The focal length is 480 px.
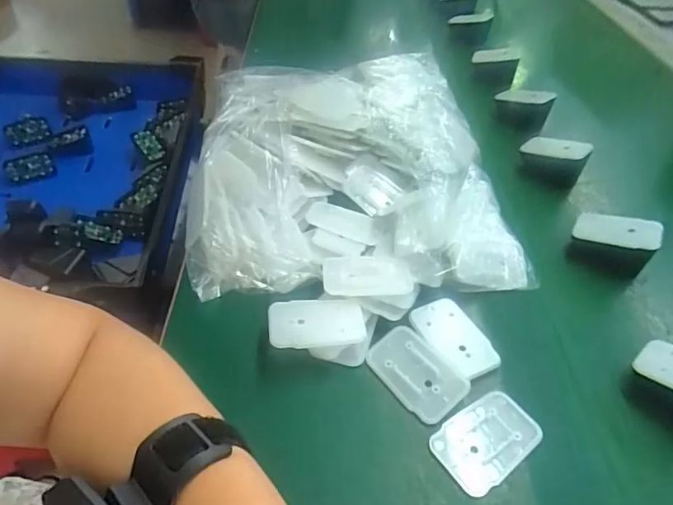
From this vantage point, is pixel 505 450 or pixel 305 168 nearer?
pixel 505 450

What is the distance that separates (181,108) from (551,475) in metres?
0.761

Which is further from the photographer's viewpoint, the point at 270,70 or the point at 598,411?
the point at 270,70

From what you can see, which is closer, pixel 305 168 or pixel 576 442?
pixel 576 442

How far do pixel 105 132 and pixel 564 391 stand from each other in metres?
0.782

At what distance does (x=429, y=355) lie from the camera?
0.343 metres

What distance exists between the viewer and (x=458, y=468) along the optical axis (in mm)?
296

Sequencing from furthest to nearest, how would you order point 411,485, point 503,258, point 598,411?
1. point 503,258
2. point 598,411
3. point 411,485

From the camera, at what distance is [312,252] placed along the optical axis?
391 mm

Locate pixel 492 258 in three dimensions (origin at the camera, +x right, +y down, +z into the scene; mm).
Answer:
(129, 5, 394)

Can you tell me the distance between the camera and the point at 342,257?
39.0 cm

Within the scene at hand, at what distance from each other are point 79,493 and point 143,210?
1.678 ft

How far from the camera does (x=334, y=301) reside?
0.361 meters

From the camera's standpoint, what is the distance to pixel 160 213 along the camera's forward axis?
2.390 ft

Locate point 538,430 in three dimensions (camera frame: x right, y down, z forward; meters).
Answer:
(0.131, 0.115, 0.309)

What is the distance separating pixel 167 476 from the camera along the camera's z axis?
21.2 cm

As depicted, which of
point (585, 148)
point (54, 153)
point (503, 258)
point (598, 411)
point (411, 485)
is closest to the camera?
point (411, 485)

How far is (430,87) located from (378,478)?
14.97 inches

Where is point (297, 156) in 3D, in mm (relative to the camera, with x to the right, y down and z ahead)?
(-36, -87, 434)

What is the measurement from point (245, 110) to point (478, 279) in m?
0.289

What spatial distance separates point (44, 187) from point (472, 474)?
28.50 inches

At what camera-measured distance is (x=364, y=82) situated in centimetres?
50.5

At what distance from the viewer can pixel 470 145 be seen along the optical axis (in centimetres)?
46.9
